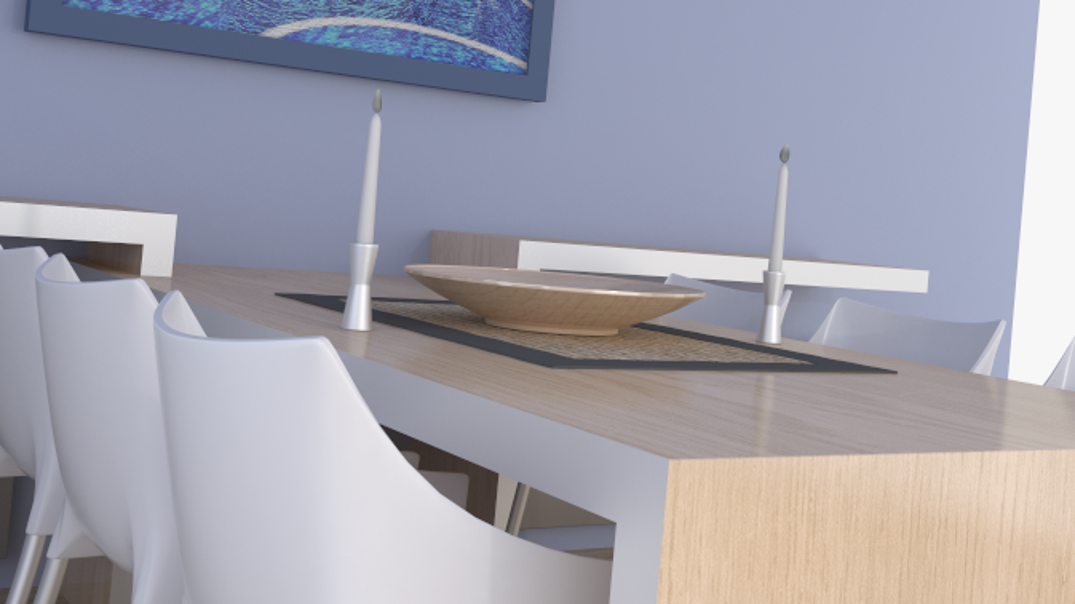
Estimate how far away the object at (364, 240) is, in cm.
203.4
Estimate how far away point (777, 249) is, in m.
2.441
